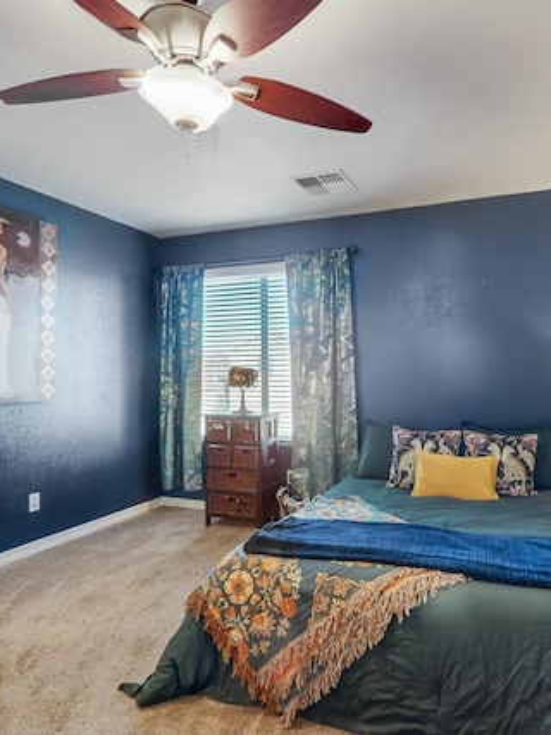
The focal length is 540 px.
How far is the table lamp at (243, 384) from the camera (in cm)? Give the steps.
Endpoints: (245, 367), (238, 413)
Physical size ≈ 37.7 cm
Size in pixels = √((245 - 238)² + (413 - 367)²) = 47 px
Distance from the camera = focal length × physical size / size in pixels = 540 × 37.7 / 47 = 433.1 cm
